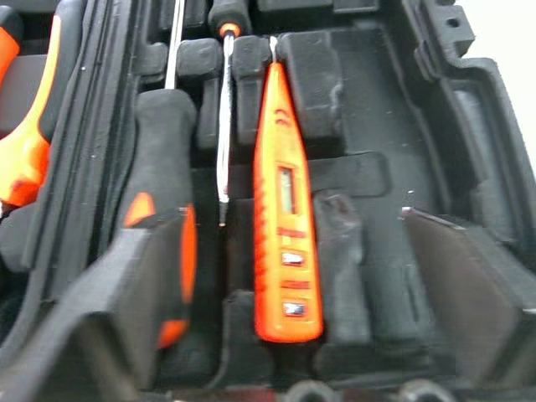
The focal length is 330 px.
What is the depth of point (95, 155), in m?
0.115
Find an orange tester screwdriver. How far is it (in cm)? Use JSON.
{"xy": [287, 276], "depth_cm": 9.5}
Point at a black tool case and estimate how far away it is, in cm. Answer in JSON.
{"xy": [423, 186], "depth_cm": 12.6}
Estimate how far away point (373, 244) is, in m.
0.117
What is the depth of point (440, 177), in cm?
12.4
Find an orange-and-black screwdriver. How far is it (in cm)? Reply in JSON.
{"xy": [25, 148], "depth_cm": 12.1}
